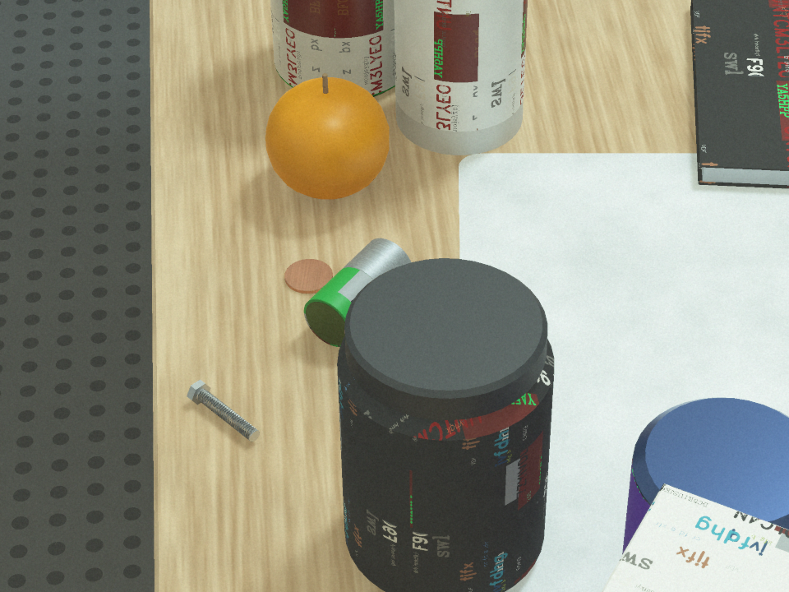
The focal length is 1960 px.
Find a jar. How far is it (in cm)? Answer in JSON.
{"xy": [445, 427], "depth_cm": 69.6}
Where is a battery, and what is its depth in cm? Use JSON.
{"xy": [347, 285], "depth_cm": 86.7}
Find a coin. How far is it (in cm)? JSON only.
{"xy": [307, 275], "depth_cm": 90.8}
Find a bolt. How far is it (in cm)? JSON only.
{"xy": [221, 409], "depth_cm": 83.8}
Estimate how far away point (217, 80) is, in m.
1.02
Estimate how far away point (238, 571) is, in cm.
78.2
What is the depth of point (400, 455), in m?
0.71
